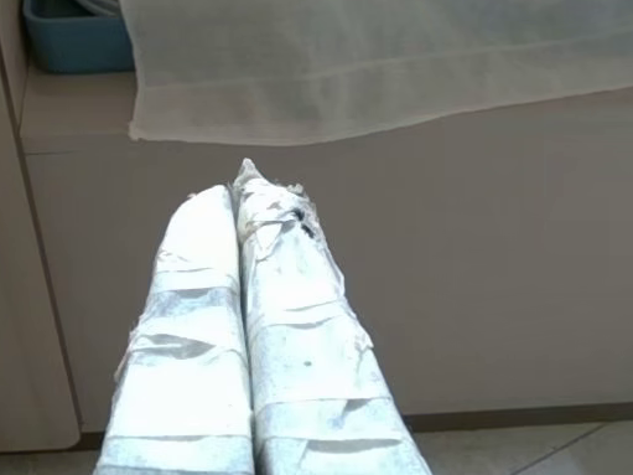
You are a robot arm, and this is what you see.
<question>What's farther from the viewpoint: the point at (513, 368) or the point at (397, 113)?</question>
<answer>the point at (513, 368)</answer>
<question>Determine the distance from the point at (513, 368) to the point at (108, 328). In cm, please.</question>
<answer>36.3 centimetres</answer>
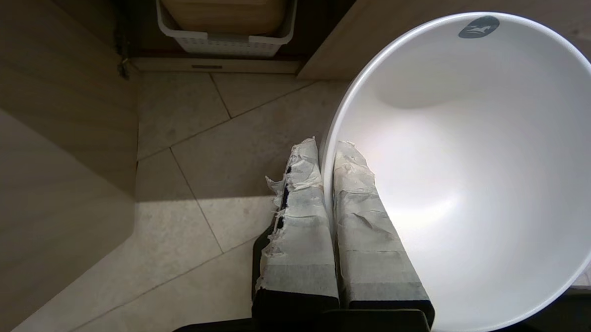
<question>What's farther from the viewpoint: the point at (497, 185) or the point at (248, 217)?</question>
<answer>the point at (248, 217)</answer>
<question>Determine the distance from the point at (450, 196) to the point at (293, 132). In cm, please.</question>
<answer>79.6 centimetres</answer>
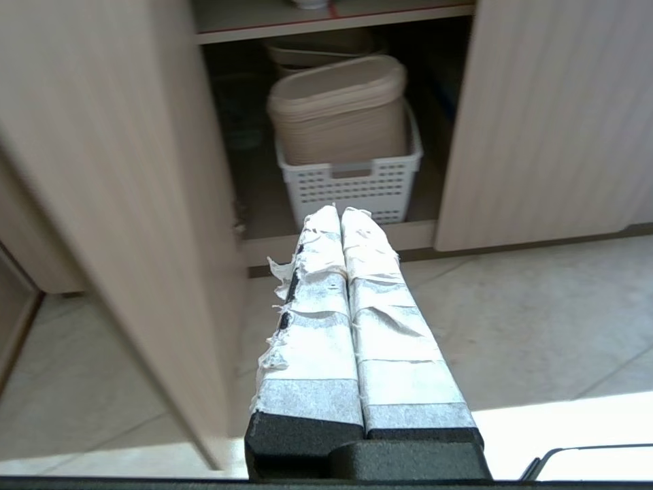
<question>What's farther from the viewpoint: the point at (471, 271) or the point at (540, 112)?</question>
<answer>the point at (471, 271)</answer>
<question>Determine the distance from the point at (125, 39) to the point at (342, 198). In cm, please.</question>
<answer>51.0 centimetres</answer>
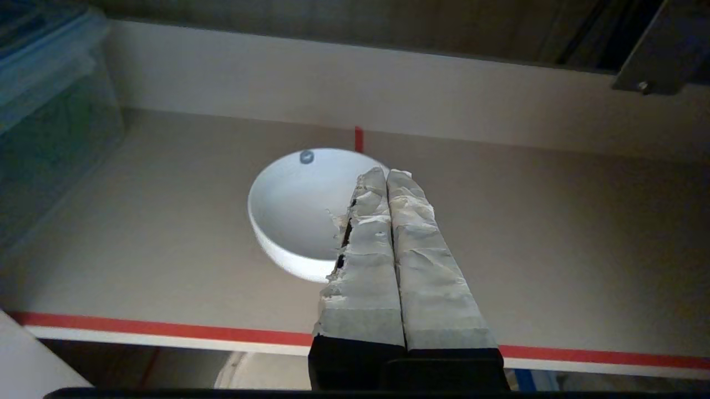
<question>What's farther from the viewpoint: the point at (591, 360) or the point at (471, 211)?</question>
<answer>the point at (471, 211)</answer>
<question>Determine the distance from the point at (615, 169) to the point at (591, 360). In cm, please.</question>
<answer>26.5 centimetres</answer>
